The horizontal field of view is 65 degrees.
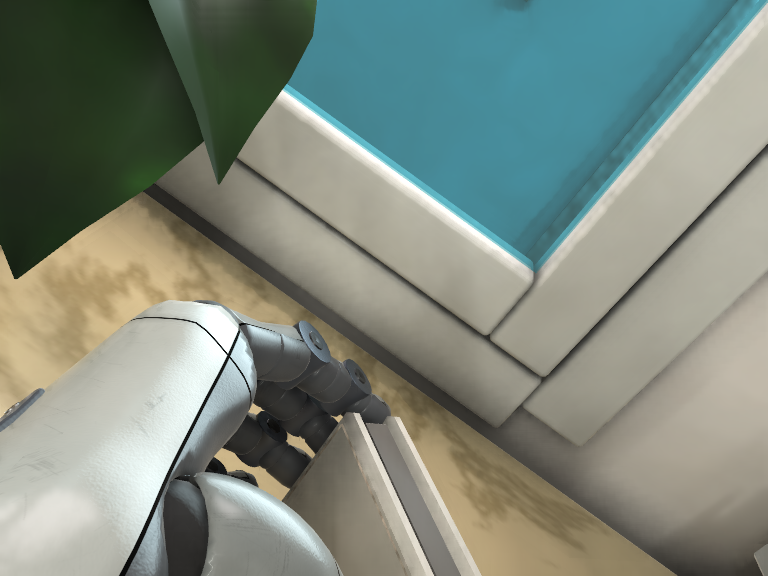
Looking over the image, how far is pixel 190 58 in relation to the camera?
132 mm

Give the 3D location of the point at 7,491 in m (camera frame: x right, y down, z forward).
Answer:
(-0.046, 0.025, 0.073)

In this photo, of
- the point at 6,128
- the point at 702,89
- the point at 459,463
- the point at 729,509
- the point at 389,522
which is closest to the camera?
the point at 6,128

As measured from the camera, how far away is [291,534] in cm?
9.9

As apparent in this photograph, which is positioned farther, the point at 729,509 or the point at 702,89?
the point at 729,509

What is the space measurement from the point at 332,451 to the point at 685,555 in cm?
46.4

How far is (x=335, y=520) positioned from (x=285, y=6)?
5.83 inches

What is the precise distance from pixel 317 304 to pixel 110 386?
41.9cm

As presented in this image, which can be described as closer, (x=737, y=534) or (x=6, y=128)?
(x=6, y=128)

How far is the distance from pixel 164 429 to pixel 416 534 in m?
0.10

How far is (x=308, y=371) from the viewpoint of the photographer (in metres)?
0.18

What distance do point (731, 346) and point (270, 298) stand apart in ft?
1.16

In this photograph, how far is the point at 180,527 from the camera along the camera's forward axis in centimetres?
8.8

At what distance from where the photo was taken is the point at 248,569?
9.0 cm

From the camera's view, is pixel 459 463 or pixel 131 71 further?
pixel 459 463

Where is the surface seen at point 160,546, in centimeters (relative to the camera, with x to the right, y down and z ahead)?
(-3.1, 3.6, 8.2)

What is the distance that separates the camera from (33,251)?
14.2cm

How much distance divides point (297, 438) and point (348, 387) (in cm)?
18.4

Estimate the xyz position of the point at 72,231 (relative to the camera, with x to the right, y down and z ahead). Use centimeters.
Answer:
(-7.4, -1.3, 14.3)

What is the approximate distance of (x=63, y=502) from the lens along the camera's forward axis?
0.07 m

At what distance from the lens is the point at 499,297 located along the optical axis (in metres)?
0.45

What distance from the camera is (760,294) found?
43.2 cm

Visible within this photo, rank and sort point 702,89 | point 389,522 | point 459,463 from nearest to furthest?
point 389,522 → point 702,89 → point 459,463
